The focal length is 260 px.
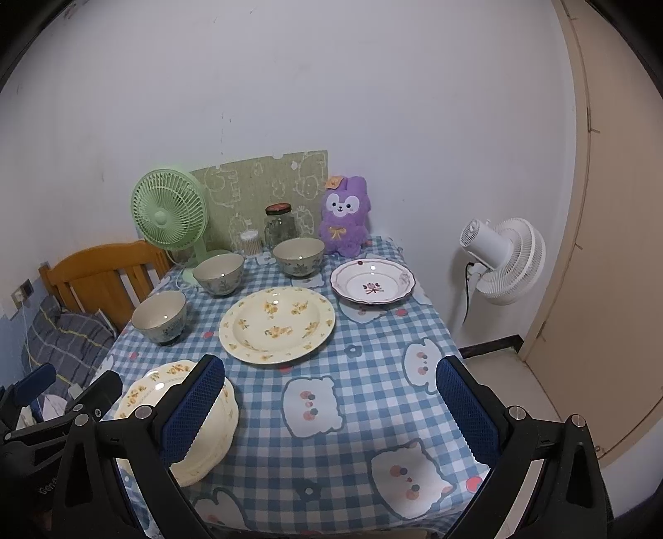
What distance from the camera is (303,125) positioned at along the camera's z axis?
0.599 meters

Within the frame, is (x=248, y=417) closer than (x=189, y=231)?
Yes

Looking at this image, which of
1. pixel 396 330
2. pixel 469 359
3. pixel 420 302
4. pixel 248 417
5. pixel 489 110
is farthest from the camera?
pixel 469 359

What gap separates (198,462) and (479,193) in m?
0.993

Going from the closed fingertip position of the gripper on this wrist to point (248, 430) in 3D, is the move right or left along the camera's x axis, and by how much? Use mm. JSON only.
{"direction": "left", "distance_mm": 108}

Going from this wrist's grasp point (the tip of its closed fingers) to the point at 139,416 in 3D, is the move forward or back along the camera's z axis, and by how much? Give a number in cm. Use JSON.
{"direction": "back", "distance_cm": 6.9}

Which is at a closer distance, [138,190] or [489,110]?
[138,190]

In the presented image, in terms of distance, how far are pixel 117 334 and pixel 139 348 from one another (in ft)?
2.347

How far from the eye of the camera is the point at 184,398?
0.076 m

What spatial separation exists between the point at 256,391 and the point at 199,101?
746 mm

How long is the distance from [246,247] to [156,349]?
38.8 centimetres

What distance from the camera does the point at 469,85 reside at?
0.519 metres

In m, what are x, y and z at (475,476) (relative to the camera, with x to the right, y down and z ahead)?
(0.173, 0.227, 0.200)

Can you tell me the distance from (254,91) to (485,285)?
2.890ft

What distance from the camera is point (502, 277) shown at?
2.055 ft

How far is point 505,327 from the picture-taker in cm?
111.1

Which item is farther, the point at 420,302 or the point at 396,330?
the point at 420,302

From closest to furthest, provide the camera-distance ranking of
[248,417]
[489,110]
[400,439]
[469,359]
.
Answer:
[400,439], [248,417], [489,110], [469,359]

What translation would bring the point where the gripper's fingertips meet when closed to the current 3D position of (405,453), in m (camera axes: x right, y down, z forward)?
(0.090, 0.166, 0.119)

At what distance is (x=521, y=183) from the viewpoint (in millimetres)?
700

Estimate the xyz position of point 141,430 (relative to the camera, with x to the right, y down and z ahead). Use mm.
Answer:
(-59, 46, 54)

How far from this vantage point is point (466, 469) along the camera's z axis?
0.212 m

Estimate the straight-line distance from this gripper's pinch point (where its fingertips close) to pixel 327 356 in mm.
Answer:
278

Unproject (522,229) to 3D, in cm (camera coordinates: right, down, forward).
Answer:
(57.9, -16.6, 59.2)

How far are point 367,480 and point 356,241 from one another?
552mm

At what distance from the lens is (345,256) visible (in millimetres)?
678

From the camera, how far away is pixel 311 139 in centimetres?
62.3
